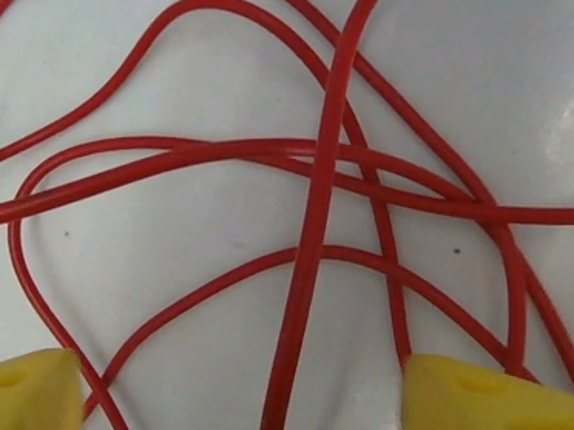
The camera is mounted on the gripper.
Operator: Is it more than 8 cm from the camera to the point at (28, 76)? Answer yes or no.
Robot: yes
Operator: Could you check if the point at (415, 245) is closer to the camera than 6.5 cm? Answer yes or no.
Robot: no
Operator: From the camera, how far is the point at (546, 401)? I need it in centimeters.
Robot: 8.0 cm
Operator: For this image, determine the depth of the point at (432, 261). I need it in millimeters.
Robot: 132 mm
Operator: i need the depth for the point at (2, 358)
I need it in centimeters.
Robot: 16.5 cm
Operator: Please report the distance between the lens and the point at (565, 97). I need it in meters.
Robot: 0.120 m
